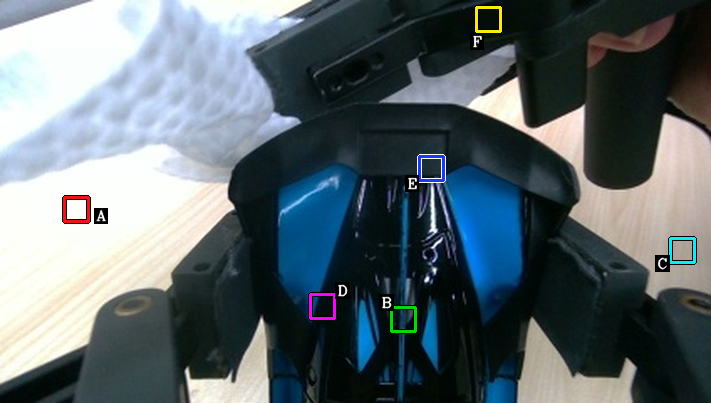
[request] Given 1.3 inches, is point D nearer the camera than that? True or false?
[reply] False
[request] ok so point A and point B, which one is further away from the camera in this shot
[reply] Point A
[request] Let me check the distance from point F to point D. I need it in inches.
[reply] About 2.6 inches
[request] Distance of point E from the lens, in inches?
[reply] About 2.8 inches
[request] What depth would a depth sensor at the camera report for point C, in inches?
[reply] About 10.0 inches
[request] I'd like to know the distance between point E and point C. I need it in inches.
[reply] About 11.2 inches
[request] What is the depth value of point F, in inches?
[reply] About 2.8 inches
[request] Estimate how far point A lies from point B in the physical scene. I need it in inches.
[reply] About 9.3 inches
